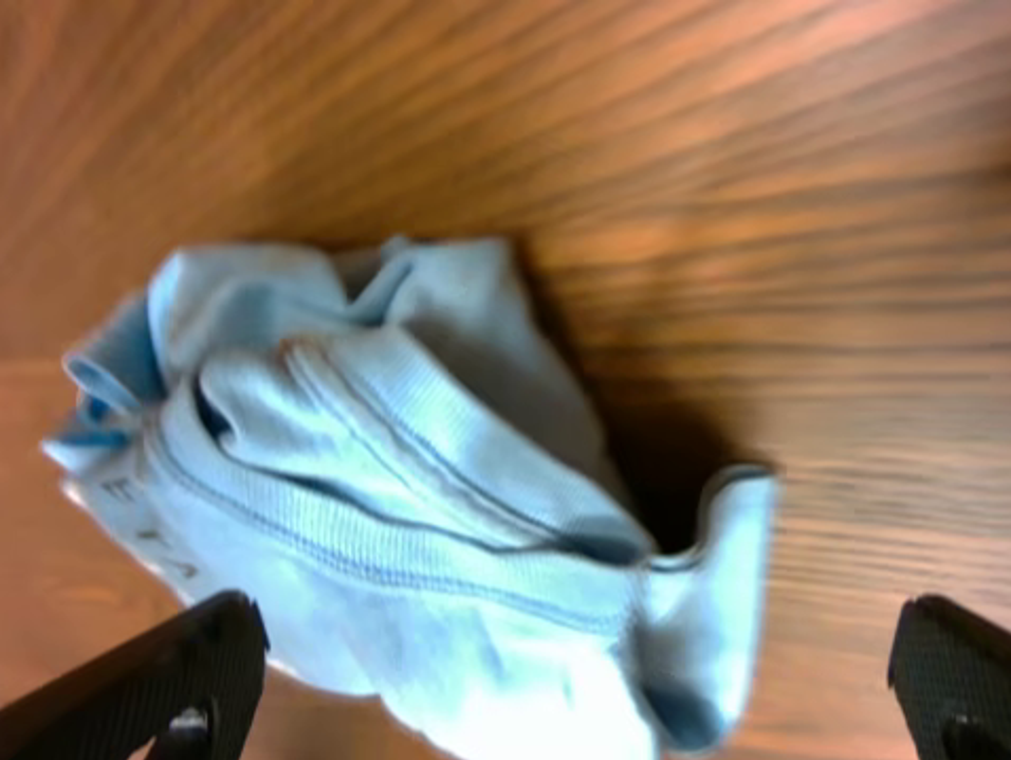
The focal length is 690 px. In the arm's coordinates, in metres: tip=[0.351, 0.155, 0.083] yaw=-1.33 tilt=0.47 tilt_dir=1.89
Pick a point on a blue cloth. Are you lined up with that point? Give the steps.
Blue cloth: at (326, 441)
Going straight down, the gripper lands at: (751, 368)
Error right in the image ≈ -0.073 m
Error up in the image ≈ -0.005 m
Image right, in the arm's axes = (cos(yaw), sin(yaw)) = (cos(-1.33), sin(-1.33)) = (0.238, -0.971)
Image up, in the arm's axes = (-sin(yaw), cos(yaw)) = (0.971, 0.238)
Move = error right × image right + error up × image up = -0.073 × (0.238, -0.971) + (-0.005) × (0.971, 0.238) = (-0.022, 0.070) m
Goal = tip + move = (0.351, 0.155) + (-0.022, 0.070) = (0.329, 0.225) m
Distance to move = √((-0.022)² + 0.070²) = 0.073 m
Lined up (within 0.02 m)? 0.073 ≥ 0.02, so no
